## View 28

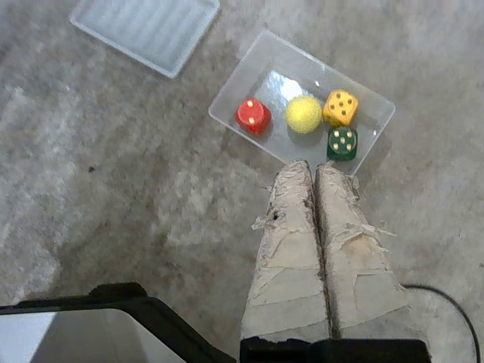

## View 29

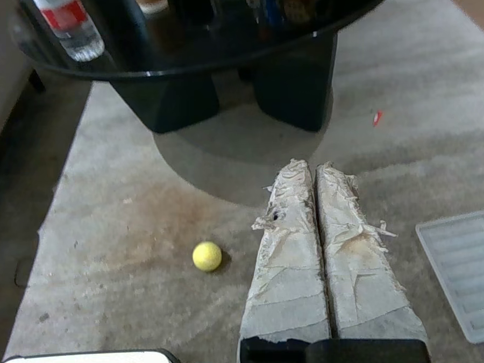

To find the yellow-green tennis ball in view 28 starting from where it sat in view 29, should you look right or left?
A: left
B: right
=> B: right
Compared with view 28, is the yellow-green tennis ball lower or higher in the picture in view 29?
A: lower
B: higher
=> A: lower
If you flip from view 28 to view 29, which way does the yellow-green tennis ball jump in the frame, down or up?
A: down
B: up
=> A: down
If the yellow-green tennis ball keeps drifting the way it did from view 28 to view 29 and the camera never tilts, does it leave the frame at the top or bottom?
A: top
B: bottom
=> B: bottom
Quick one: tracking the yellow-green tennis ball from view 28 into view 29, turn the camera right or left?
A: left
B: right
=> A: left
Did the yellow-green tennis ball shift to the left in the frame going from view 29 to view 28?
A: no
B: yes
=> A: no
